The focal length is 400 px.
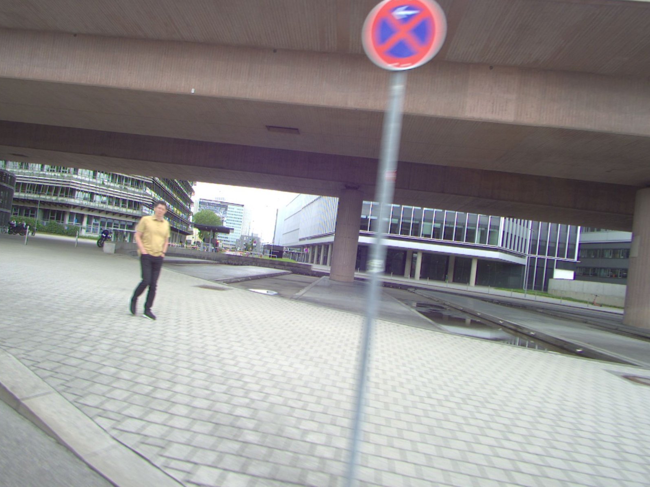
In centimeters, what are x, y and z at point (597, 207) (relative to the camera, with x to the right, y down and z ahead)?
(2073, -260, 3153)

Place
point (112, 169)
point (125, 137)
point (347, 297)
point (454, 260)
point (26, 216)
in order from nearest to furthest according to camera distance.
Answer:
point (347, 297) → point (125, 137) → point (112, 169) → point (454, 260) → point (26, 216)

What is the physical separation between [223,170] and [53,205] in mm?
56148

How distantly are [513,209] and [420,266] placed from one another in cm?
2969

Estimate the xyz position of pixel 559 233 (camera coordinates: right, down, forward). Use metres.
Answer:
(39.00, -1.63, 68.72)

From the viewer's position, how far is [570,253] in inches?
2701

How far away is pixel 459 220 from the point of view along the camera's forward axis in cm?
6234

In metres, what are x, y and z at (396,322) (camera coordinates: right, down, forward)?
(1.72, 1.84, 9.73)

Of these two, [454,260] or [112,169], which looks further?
[454,260]

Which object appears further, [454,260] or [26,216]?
[26,216]

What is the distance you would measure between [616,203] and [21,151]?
50.3 meters

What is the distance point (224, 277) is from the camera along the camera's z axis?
19.2 m

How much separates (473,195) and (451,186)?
5.79 feet

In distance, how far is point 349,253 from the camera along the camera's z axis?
106ft

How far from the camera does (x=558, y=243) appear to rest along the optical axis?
225 feet

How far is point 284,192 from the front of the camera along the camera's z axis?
39506 mm

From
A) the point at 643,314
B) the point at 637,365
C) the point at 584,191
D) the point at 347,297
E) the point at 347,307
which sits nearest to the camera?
the point at 637,365

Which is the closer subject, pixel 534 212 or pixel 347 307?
pixel 347 307

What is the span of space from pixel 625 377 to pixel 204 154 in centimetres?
3171

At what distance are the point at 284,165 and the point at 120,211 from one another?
191ft

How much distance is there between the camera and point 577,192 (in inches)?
1246

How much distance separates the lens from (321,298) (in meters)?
14.5

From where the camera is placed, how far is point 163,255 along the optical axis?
646 cm
